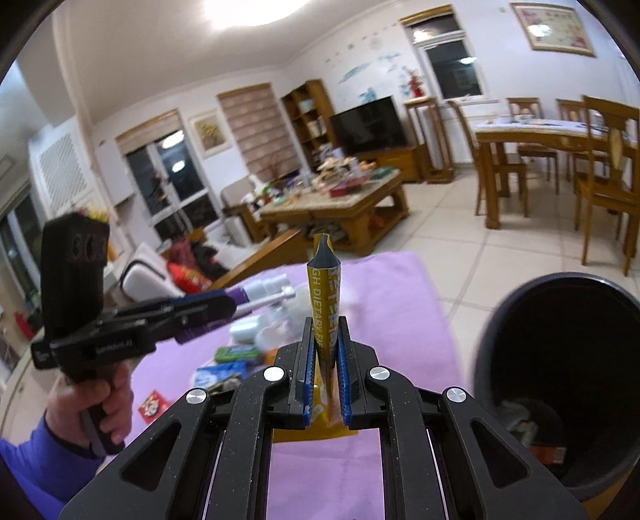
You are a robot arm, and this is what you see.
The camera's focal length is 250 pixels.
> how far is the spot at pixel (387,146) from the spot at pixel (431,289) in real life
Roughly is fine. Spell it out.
eleven feet
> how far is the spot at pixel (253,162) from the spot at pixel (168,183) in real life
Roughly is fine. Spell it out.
five feet
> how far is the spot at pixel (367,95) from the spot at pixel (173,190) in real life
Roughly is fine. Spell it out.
ten feet
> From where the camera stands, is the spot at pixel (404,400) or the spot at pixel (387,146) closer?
the spot at pixel (404,400)
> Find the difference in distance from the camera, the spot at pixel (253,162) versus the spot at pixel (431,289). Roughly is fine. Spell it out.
eleven feet
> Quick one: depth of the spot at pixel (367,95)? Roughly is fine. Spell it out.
ten feet
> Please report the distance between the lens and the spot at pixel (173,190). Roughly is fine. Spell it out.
ten feet
